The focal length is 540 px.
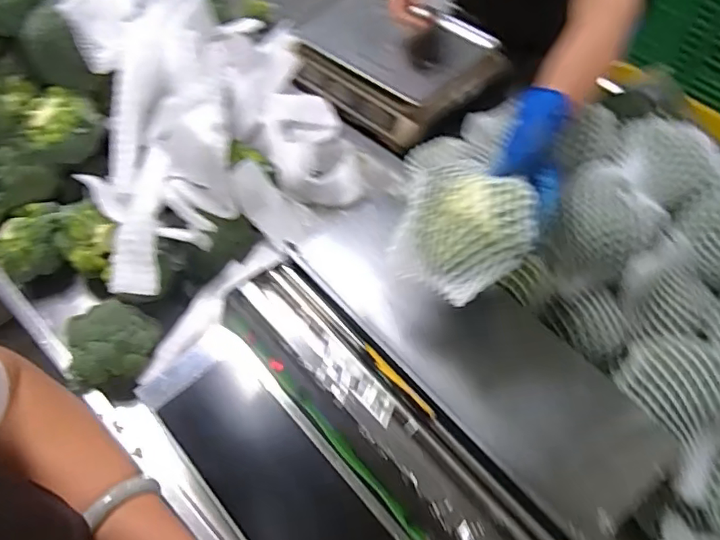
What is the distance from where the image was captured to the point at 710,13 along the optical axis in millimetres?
1739

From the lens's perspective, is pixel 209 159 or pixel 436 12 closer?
pixel 209 159

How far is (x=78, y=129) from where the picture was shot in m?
0.80

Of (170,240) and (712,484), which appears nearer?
(712,484)

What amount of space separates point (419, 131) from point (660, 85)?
117.5cm

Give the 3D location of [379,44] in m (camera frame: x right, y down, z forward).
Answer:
(0.032, -0.409, 1.062)

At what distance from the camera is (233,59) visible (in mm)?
1102

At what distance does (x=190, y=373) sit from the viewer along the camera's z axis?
67.9cm

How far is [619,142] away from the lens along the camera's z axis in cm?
71.9

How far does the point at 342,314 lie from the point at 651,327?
0.37 meters

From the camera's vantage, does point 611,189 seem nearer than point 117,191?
Yes

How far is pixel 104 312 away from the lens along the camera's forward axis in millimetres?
733

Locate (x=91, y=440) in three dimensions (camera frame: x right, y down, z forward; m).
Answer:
(-0.199, 0.127, 0.378)

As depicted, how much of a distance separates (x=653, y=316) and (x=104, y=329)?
704 mm

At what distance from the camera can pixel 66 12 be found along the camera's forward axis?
2.501ft

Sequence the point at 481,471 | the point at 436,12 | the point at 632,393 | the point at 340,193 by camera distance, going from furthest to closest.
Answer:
the point at 436,12
the point at 340,193
the point at 632,393
the point at 481,471

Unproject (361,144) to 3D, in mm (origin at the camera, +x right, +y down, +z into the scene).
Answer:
(-1, -232, 1072)

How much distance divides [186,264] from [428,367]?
1.368 ft

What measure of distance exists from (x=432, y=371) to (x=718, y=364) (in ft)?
1.03

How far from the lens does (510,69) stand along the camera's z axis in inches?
42.35

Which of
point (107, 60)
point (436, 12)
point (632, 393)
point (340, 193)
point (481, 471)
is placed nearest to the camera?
point (481, 471)

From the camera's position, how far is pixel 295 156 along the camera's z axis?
0.99 m

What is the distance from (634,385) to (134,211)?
2.284 ft
